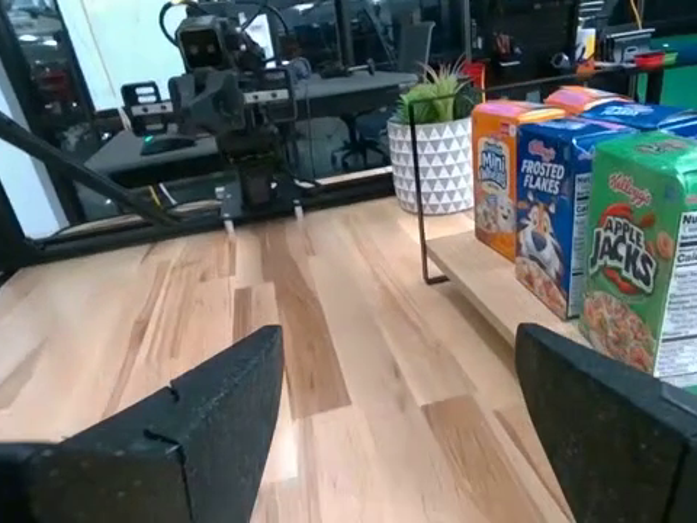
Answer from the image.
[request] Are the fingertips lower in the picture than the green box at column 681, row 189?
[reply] Yes
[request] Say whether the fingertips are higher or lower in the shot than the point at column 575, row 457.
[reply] Higher
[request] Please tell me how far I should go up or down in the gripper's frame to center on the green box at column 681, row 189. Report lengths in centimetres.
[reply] Up by 1.6 cm
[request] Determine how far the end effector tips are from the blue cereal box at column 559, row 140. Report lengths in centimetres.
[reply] 22.9 cm
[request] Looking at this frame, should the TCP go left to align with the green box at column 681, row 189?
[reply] No
